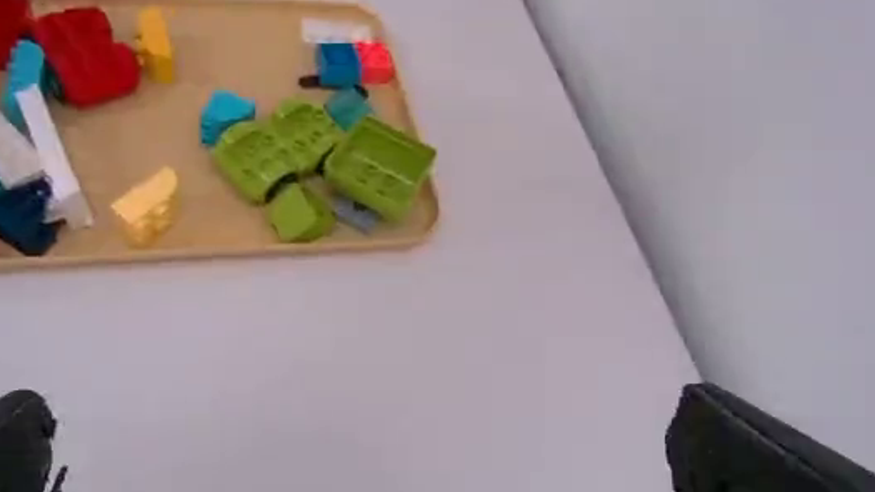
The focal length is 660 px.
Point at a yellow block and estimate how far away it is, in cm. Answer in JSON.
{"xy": [152, 39], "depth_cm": 50.6}
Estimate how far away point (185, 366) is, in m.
0.390
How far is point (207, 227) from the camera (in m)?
0.448
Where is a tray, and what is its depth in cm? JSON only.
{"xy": [237, 44], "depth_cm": 56.7}
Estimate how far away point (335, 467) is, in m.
0.372
